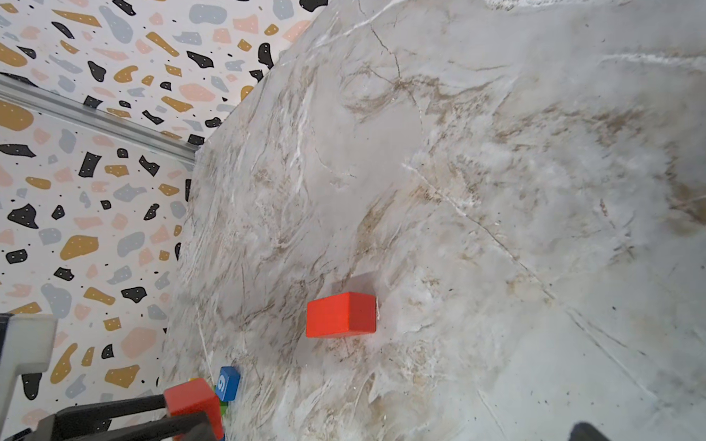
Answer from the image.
Q: How far into the scene is the spot at pixel [537, 195], counting from the camera in inches?
A: 8.1
Q: Along the viewing direction, how far away is the spot at pixel [212, 348] in inches?
A: 21.5
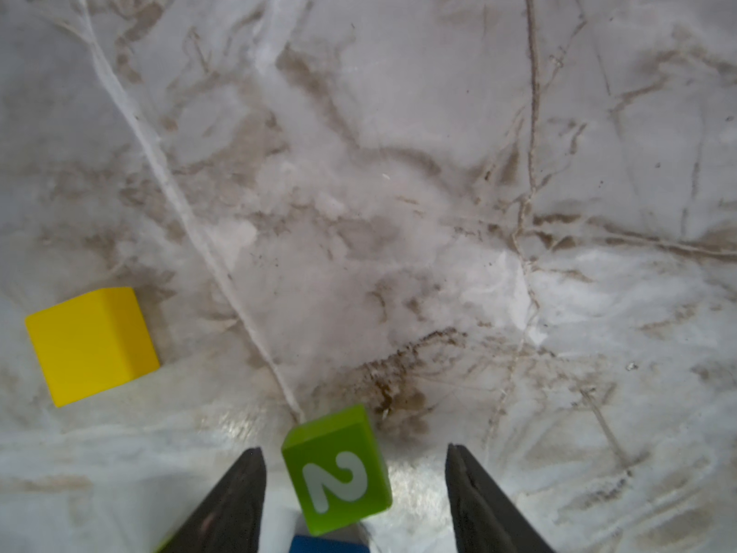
Q: How far into the scene is the spot at pixel [476, 535], counting from the camera in inches?
A: 2.8
Q: Along the viewing direction, how far away is the spot at pixel [651, 309] in inches?
A: 4.7
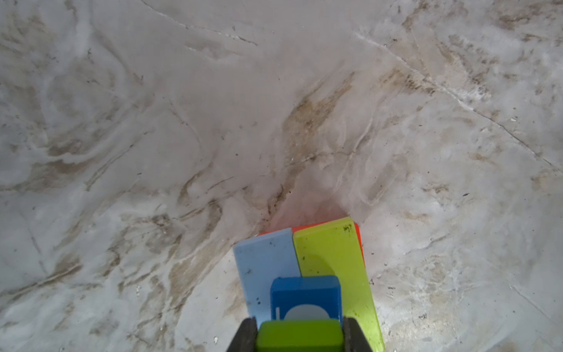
Q: How far into the scene is the spot at pixel [345, 342], counting from the camera in inches?
A: 3.0
Q: Along the viewing direction, how far away is the spot at pixel [217, 274] in inches?
A: 6.7
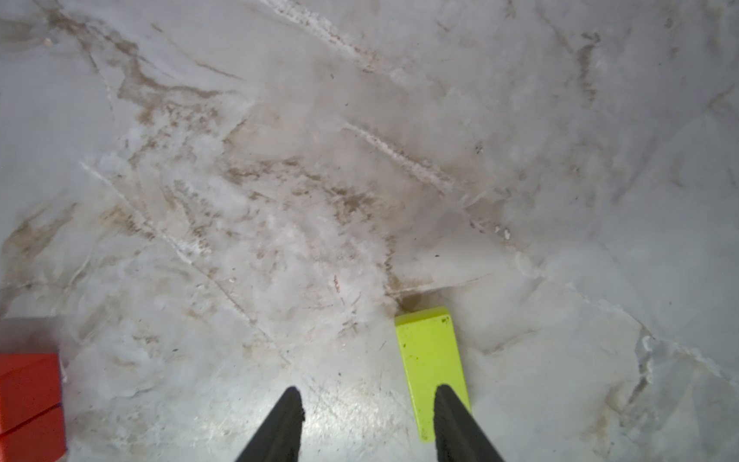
Q: How far into the scene is the spot at pixel [695, 224], counting from the camera in inches?
A: 6.1
Q: Along the viewing direction, how far away is the spot at pixel [479, 104] in inches?
A: 6.3
